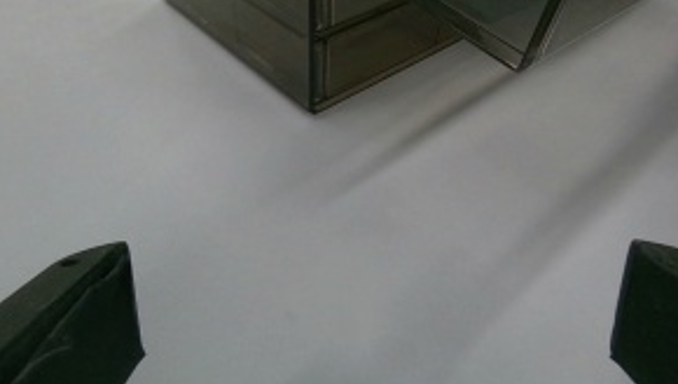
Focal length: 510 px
In this photo, of the box near (319, 17) and pixel (468, 336), the one closer to the camera is pixel (468, 336).
The 3D distance between the box near (319, 17) and pixel (468, 336) comes to 0.125 metres.
Ranking pixel (639, 62) and pixel (54, 162) by depth, the farther comes out as pixel (639, 62).
In camera coordinates, pixel (375, 153) has a depth of 0.209 metres.
Pixel (482, 279) lies at roughly 0.170 metres from the camera.
